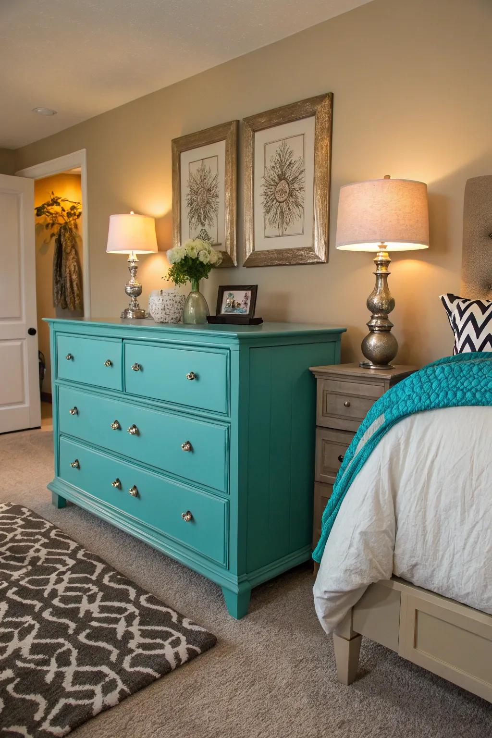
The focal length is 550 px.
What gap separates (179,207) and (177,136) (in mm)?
427

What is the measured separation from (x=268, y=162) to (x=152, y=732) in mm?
2403

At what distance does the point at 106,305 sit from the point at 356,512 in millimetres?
2963

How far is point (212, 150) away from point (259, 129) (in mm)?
357

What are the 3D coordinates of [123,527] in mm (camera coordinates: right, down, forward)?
(-548, 707, 2465)

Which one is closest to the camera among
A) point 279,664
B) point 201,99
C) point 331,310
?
point 279,664

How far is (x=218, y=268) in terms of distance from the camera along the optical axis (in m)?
3.08

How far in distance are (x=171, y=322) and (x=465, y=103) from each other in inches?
59.7

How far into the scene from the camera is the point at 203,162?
3.09m

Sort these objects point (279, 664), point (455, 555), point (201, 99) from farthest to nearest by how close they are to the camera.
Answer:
point (201, 99), point (279, 664), point (455, 555)

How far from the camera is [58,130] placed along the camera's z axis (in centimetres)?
428

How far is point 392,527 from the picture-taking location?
140 centimetres

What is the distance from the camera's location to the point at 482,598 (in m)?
1.27

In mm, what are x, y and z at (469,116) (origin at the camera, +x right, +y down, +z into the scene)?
(831, -937, 2053)

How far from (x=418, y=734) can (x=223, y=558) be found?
815mm

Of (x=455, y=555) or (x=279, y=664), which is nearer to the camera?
(x=455, y=555)

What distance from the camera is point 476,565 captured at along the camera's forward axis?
49.7 inches

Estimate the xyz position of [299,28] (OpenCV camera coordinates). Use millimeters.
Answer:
(248, -1574, 2553)

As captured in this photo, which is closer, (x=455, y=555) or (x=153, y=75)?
(x=455, y=555)

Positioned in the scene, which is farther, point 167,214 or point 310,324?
point 167,214

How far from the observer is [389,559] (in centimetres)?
141

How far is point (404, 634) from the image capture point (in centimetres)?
145

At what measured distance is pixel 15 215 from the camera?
180 inches
